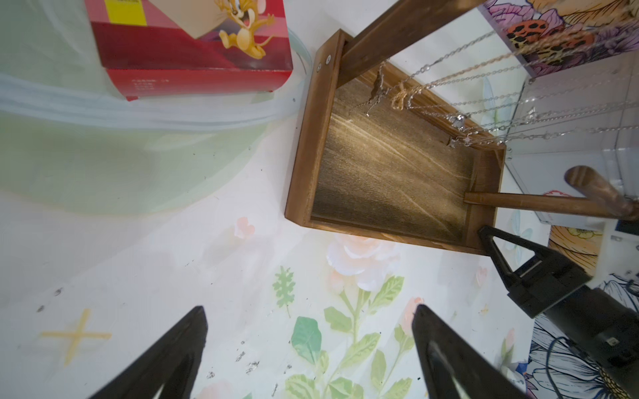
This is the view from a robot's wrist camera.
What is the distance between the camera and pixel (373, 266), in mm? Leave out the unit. 263
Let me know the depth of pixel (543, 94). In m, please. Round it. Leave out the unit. 0.38
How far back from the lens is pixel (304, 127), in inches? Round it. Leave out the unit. 8
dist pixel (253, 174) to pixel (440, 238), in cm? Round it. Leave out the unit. 27
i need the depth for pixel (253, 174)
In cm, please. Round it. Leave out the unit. 19
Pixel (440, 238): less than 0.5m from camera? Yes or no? yes
